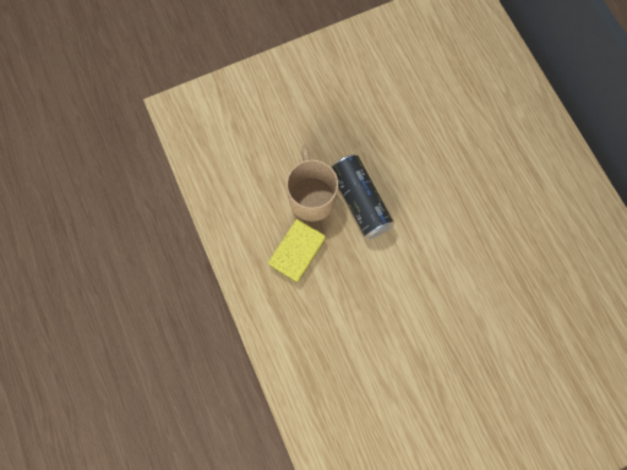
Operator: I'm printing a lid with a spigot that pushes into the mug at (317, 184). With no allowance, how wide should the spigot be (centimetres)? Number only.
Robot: 8
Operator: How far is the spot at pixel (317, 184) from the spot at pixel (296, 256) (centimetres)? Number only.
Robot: 14
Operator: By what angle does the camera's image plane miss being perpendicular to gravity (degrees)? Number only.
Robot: 14
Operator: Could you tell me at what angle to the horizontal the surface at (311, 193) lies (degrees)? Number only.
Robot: 0
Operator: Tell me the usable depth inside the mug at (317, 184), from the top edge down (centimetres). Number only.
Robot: 7
